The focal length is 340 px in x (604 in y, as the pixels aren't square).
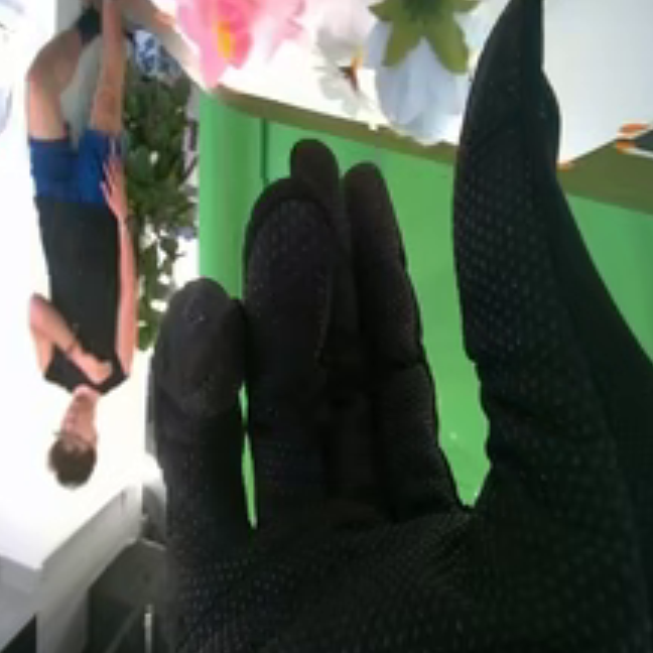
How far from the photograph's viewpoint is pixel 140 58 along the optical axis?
8.244 feet

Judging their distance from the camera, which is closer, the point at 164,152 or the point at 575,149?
the point at 575,149

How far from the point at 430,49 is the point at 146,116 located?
2.856m

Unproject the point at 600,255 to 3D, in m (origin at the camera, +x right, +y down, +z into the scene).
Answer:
(0.816, -0.119, 1.001)

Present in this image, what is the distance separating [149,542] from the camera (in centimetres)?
334.5

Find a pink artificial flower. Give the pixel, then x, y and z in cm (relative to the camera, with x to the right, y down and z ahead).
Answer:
[240,16], at (-3.8, -7.8, 15.1)

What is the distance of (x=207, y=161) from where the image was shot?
121.8cm

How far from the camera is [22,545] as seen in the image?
2490mm

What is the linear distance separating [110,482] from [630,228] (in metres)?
3.605

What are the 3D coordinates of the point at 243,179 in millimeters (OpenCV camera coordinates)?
(-298, -296, 1224)

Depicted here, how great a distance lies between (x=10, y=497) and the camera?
2.446 m

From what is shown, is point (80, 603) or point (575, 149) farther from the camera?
point (80, 603)

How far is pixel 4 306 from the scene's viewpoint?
89.94 inches

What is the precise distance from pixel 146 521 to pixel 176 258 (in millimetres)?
1612

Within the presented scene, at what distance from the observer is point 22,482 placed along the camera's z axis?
245.0 cm

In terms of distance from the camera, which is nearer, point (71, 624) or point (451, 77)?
point (451, 77)

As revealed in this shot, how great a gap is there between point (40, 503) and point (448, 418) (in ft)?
9.398

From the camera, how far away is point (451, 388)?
117.7 cm
